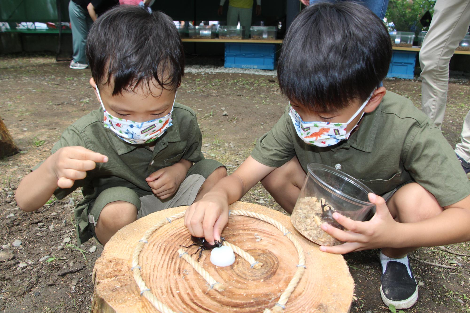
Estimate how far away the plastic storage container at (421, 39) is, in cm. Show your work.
Opposite edges: (423, 31), (417, 45)
Real size ≈ 33.4 cm
Size in pixels = √((423 − 417)² + (45 − 31)²) = 15 px
Focal length ≈ 350 px
Distance = focal length × real size / size in pixels = 350 × 33.4 / 15 = 779.3 cm
